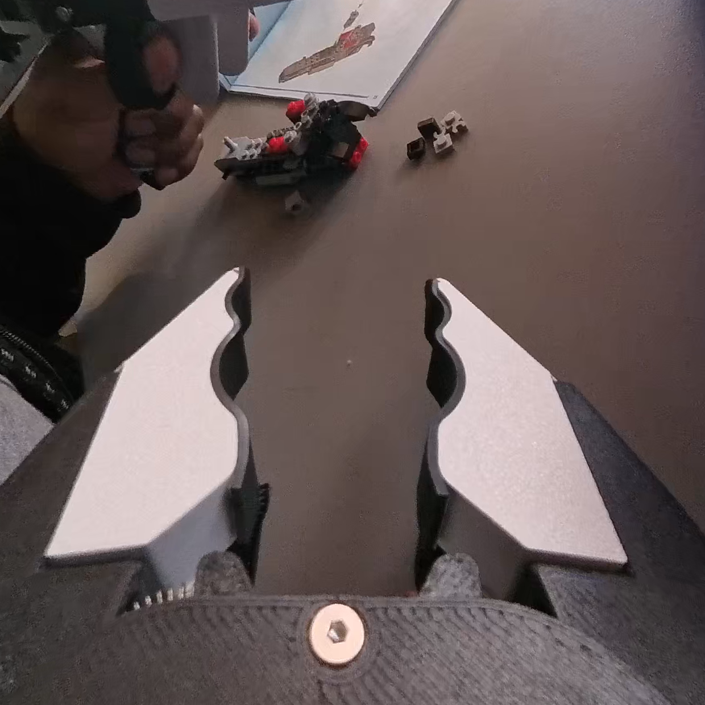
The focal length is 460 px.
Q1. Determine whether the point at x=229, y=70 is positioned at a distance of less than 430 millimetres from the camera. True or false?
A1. true

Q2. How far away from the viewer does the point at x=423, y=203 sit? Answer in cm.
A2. roughly 20.0 centimetres

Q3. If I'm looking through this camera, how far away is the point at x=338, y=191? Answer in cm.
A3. roughly 23.8 centimetres

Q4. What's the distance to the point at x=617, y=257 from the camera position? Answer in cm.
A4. roughly 14.5 centimetres

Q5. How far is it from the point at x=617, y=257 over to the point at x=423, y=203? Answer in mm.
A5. roughly 84 millimetres

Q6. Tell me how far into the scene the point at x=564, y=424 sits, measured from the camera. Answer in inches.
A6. roughly 3.4 inches

